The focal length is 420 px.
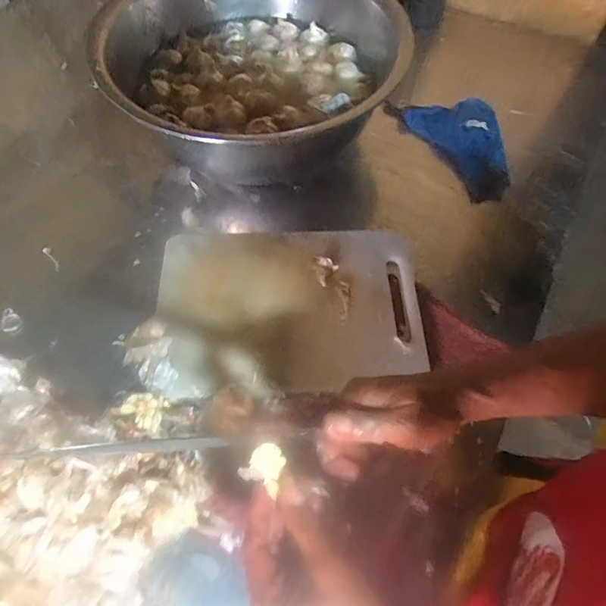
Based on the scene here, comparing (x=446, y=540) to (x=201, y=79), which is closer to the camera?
(x=446, y=540)

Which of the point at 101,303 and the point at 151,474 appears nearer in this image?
the point at 151,474

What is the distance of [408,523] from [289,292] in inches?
11.89

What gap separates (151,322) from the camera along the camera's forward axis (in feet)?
1.740

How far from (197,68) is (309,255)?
0.382 meters

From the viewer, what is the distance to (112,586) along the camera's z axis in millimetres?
390

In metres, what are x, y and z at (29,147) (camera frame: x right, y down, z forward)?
(-0.455, -0.259, 0.700)

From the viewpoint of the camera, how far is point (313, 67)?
68.7 centimetres

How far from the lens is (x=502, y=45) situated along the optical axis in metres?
0.874

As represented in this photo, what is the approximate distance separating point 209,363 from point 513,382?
0.339m

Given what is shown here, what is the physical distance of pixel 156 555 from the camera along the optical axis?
40.9cm

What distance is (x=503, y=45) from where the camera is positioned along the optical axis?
34.37 inches

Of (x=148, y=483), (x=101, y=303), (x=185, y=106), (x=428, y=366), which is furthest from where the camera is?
(x=185, y=106)

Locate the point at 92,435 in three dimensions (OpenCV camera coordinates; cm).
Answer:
(-22.4, 14.2, 44.8)

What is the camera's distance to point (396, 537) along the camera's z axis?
0.440 m

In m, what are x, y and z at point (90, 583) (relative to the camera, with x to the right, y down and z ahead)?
(-0.194, 0.256, 0.384)

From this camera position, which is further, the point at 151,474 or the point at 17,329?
the point at 17,329

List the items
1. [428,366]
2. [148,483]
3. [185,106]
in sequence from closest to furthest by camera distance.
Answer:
[148,483] < [428,366] < [185,106]

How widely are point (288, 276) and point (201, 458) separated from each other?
0.252 metres

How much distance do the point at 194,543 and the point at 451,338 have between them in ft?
1.248

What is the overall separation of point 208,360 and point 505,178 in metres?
0.532

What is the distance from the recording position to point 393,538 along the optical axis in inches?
17.32

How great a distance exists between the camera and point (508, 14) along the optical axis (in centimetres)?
86.9
